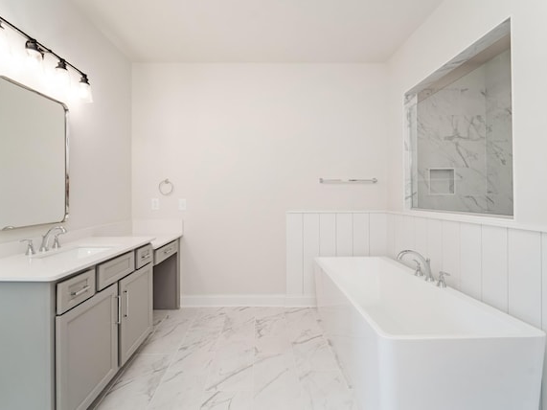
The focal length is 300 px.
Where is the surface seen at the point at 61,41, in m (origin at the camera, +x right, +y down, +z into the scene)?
(-1.46, -1.12, 2.03)

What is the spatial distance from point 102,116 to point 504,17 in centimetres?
287

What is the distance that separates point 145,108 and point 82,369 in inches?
97.3

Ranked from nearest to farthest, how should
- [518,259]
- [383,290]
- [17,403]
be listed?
[17,403] < [518,259] < [383,290]

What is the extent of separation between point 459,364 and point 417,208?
68.2 inches

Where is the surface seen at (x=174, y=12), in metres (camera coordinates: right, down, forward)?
(-0.75, -1.45, 2.24)

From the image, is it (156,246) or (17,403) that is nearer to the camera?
(17,403)

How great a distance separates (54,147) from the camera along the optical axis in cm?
194

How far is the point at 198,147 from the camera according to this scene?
10.2 feet

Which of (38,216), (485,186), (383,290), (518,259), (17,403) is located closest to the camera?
(17,403)

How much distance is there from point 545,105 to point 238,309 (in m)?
2.77

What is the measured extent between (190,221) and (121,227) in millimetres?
650

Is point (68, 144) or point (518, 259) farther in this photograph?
point (68, 144)

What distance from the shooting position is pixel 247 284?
10.4ft

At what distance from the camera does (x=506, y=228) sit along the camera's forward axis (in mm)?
1584

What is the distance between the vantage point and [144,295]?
216 cm

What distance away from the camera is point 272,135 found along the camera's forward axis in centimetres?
313

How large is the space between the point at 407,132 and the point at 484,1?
121 cm

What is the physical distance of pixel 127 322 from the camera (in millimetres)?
1914

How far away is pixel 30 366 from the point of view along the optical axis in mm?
1252

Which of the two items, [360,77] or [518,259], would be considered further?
[360,77]

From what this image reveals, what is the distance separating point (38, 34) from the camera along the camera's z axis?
1.82 m

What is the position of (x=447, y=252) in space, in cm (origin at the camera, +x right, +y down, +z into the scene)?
(122, 33, 210)
